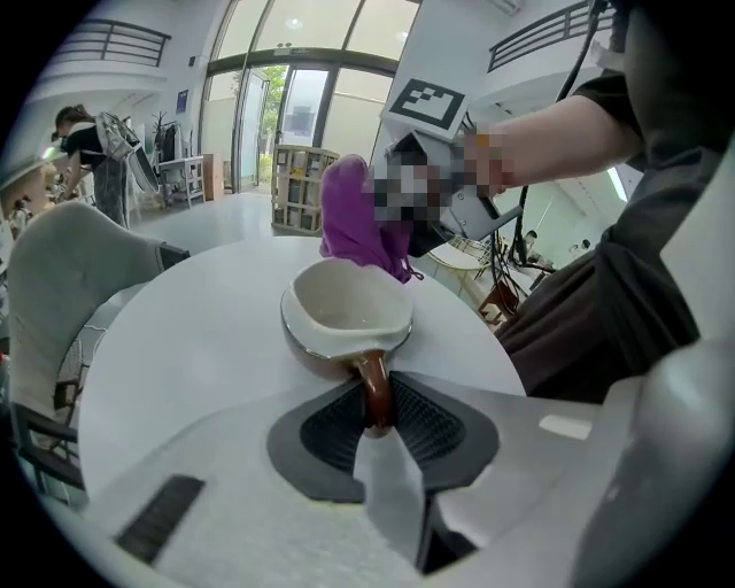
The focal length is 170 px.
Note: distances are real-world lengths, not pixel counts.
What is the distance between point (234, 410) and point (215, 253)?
23.7 cm

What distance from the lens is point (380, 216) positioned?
0.15 m

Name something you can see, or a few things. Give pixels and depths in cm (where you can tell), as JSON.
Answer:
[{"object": "grey chair", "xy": [70, 275]}, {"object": "round white table", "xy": [183, 345]}, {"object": "purple knitted cloth", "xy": [362, 224], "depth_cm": 15.1}, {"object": "mug", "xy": [346, 316], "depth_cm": 15.3}]

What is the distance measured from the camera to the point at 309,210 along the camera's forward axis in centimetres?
170.7

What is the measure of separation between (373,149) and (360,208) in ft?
10.70

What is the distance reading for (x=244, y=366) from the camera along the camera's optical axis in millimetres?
120

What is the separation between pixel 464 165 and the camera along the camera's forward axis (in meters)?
0.10

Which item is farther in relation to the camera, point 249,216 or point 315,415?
point 249,216

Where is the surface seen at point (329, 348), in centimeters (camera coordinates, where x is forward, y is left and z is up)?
(10.7, 2.9, -3.6)

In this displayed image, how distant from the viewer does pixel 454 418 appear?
0.186ft

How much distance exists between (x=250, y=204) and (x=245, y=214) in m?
0.40

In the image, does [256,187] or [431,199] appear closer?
[431,199]

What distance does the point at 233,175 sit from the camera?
2.23 m

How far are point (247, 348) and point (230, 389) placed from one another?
4.0 cm

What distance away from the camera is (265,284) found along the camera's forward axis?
0.20 meters

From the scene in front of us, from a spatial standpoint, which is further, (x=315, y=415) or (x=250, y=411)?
(x=250, y=411)

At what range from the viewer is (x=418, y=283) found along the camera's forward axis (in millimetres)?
317

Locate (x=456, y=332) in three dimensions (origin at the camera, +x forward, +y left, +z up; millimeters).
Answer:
(235, -120, -57)
